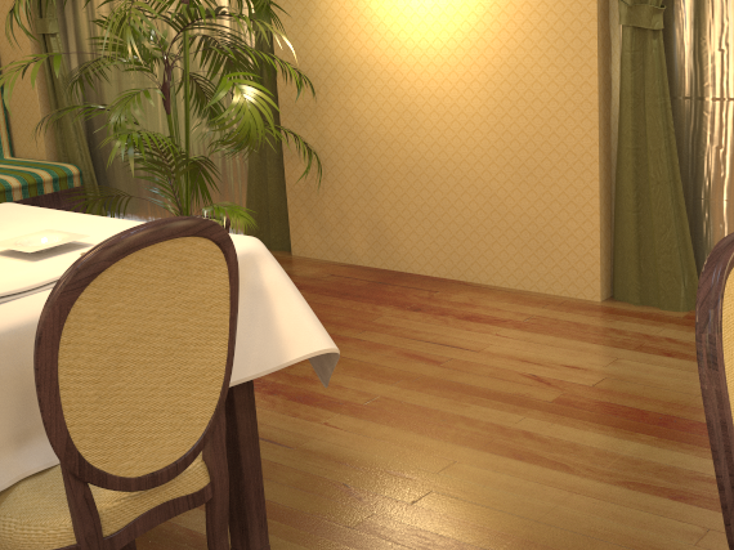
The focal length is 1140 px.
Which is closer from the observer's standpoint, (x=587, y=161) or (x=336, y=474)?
(x=336, y=474)

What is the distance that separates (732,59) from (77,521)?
3.02m

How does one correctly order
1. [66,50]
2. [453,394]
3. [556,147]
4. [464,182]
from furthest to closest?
[66,50] > [464,182] > [556,147] > [453,394]

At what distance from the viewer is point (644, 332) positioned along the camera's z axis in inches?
159

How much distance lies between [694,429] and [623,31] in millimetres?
1595

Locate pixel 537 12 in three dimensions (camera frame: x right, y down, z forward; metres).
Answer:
(0.64, -0.99, 4.29)

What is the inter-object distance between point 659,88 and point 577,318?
2.93 ft

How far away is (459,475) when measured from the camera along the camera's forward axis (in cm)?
304

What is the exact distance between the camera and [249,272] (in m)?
2.46

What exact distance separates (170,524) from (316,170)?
2.59 meters

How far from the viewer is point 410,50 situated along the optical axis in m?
4.71

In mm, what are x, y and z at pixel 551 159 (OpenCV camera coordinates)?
(716, -449, 4404)

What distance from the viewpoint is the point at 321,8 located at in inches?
195

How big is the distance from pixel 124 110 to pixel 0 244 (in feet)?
6.70

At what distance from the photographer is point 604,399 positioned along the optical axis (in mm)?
3468

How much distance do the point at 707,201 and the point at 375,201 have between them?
148 centimetres

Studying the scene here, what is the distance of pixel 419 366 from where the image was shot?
3.86m

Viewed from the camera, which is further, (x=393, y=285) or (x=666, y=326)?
(x=393, y=285)

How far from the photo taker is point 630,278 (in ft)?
14.3

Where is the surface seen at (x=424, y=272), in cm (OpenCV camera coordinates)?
(25, -1, 496)

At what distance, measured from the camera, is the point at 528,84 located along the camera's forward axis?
4387 mm

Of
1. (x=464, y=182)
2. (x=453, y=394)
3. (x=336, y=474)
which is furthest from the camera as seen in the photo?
(x=464, y=182)

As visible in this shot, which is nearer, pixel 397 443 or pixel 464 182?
pixel 397 443
